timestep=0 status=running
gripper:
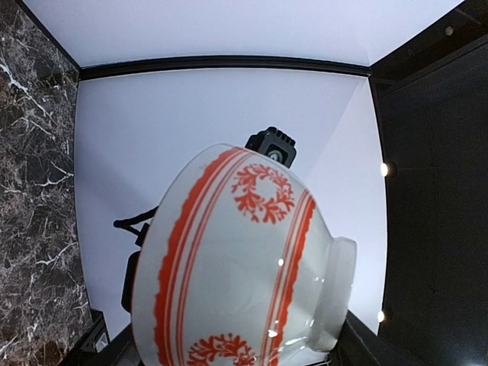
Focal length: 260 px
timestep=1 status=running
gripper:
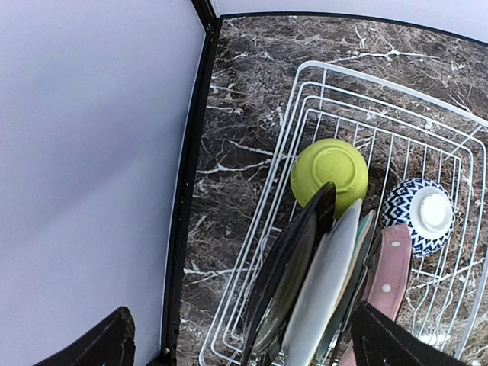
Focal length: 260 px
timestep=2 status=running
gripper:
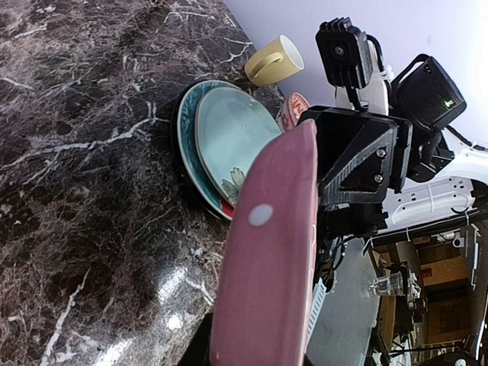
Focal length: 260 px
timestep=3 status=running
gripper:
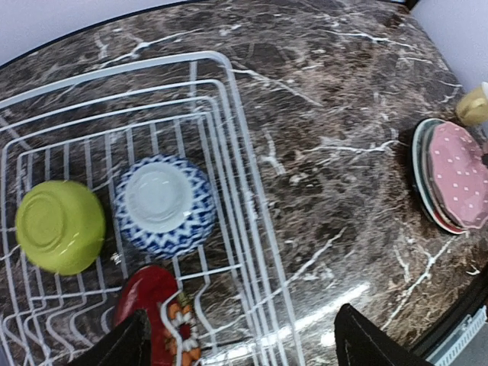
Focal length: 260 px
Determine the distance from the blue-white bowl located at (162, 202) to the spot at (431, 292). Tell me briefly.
Close to 44.9 cm.
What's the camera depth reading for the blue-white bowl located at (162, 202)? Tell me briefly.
Somewhere near 23.3 cm.
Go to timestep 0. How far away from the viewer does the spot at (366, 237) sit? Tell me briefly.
Maybe 77.6 cm.
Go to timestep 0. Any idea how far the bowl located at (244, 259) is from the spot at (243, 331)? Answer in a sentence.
The distance is about 2.1 cm.
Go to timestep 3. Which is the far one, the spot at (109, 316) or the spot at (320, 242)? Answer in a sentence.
The more distant is the spot at (320, 242).
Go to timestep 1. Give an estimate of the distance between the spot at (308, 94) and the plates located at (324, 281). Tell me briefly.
Best guess: 34.0 cm.
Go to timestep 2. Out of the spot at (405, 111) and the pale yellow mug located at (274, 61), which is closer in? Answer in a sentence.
That would be the spot at (405, 111).
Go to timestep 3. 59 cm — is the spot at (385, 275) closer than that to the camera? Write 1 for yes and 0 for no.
1
